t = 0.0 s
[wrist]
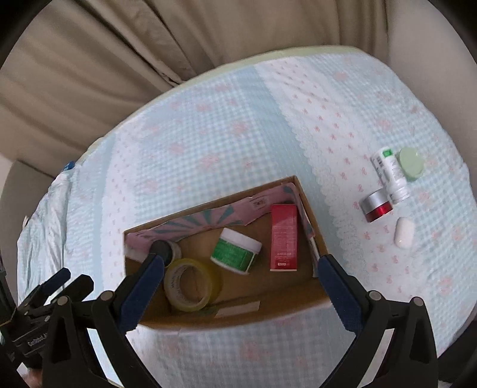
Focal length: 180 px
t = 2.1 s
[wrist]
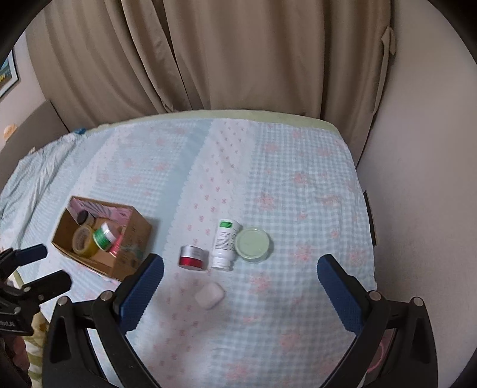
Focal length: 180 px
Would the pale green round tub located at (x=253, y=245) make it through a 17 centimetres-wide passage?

Yes

